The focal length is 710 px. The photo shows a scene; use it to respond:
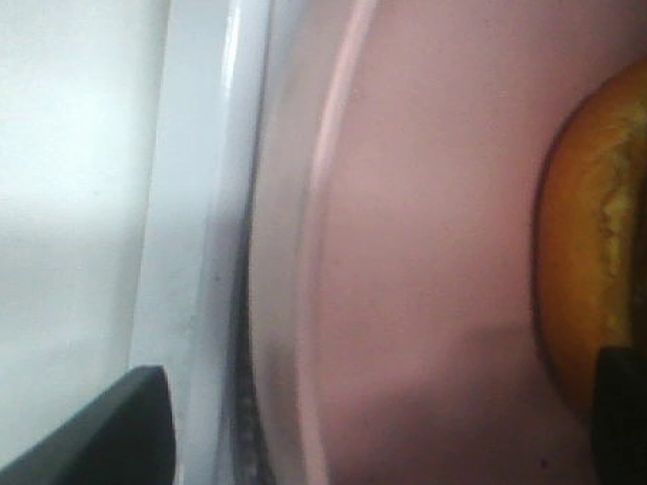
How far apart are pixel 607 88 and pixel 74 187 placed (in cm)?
12.5

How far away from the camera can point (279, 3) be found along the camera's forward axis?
0.438 ft

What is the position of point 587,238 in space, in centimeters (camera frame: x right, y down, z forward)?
(5.9, -0.1, 15.5)

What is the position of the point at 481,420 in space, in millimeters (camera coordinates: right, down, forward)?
(38, 42, 169)

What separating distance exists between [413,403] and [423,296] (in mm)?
23

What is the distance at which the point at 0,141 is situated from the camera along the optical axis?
0.483 feet

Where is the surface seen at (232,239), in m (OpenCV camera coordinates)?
(-0.017, -0.001, 0.132)

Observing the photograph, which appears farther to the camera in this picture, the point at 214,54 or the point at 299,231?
the point at 214,54

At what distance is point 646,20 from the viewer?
0.177 meters

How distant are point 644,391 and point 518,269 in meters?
0.071

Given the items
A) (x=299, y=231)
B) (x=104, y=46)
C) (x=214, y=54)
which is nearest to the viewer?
(x=299, y=231)

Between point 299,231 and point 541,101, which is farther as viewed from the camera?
point 541,101

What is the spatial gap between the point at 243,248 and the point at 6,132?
0.056 metres

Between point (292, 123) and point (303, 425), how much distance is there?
42mm

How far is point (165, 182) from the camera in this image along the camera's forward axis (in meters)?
0.142

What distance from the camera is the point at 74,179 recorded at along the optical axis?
6.18 inches

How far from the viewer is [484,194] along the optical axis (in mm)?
164

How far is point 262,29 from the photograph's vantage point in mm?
131

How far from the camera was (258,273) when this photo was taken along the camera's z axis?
0.360 feet

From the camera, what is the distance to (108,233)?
0.163 metres

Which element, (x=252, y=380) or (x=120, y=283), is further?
(x=120, y=283)

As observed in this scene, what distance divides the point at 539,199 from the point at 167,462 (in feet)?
0.343

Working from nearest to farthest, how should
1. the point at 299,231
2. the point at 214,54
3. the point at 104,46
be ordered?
the point at 299,231, the point at 214,54, the point at 104,46
